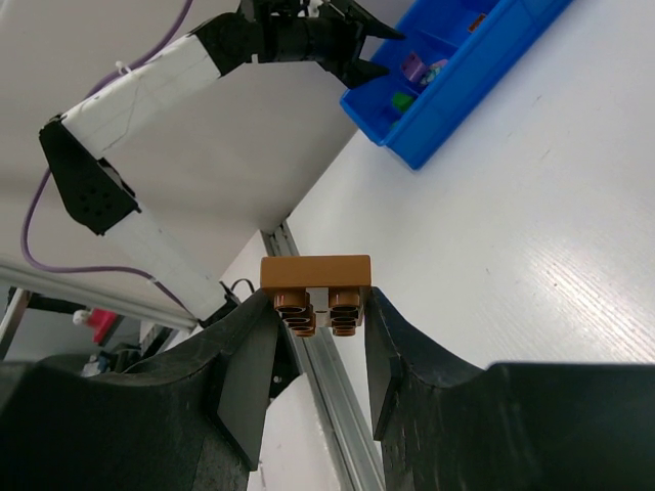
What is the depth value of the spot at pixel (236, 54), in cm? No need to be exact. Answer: 48cm
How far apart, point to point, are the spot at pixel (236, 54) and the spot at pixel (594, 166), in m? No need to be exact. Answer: 0.42m
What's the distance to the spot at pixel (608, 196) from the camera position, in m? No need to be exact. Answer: 0.40m
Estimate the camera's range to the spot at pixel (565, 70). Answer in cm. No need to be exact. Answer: 49cm
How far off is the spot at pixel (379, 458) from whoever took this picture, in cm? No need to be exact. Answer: 9cm
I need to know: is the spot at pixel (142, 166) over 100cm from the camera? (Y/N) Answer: N
